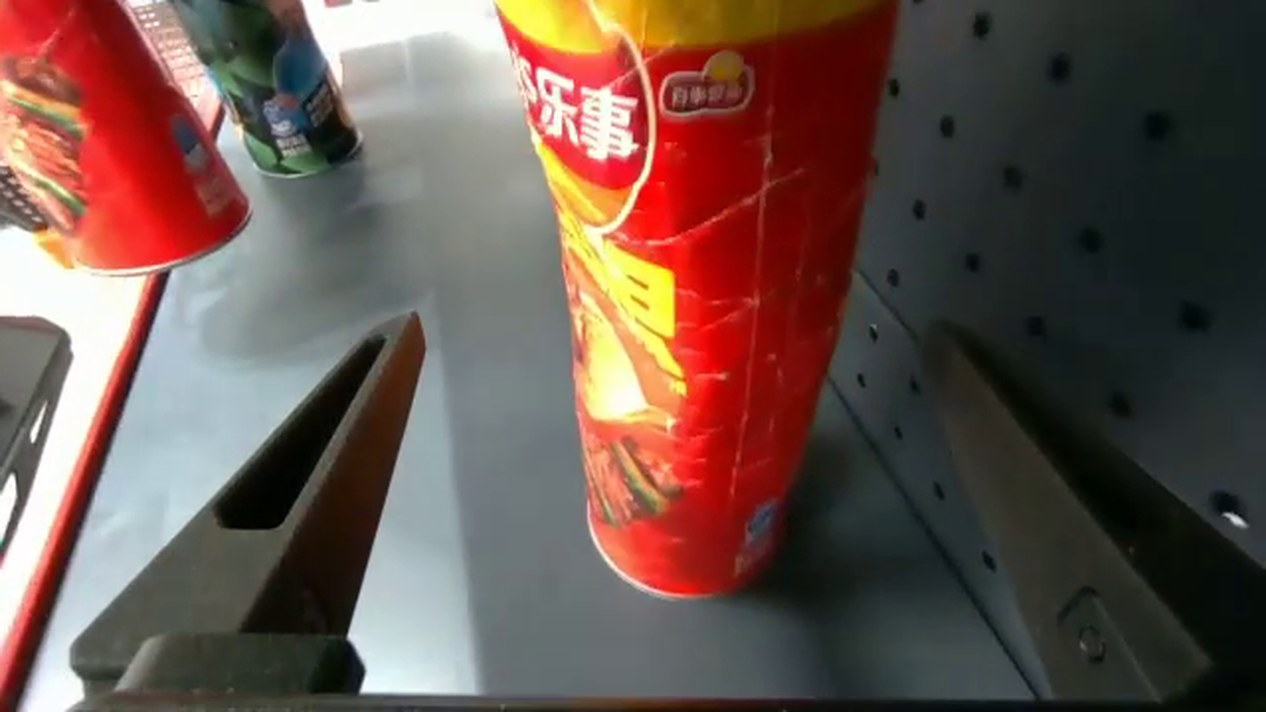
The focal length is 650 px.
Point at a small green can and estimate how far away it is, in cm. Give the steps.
Location: (287, 89)
Opposite edges: (223, 98), (319, 47)
Size in the image = √((319 - 223)² + (98 - 47)²) = 109 px
Physical size ≈ 5.9 cm
Distance = focal length · physical size / size in the image = 650 · 5.9 / 109 = 35.2 cm
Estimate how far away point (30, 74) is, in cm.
19.9
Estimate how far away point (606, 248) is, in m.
0.108
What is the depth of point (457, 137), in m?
0.426
